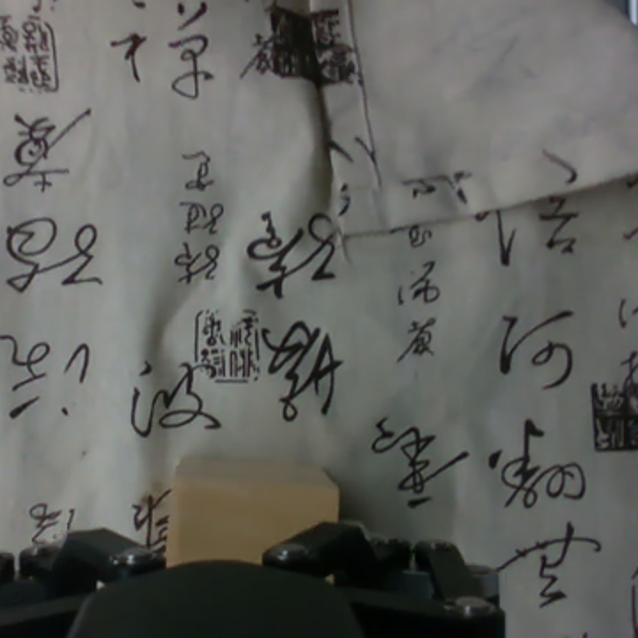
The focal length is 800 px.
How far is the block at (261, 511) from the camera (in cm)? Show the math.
Real span ≈ 5.8 cm
Edge pixels: (172, 511), (337, 511)
Span in pixels = 337 − 172 = 165 px
Depth = focal length × real span ÷ span in pixels = 800 × 5.8 ÷ 165 = 28.1 cm
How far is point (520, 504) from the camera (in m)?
0.337
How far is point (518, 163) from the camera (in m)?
0.339
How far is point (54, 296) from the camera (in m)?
0.343
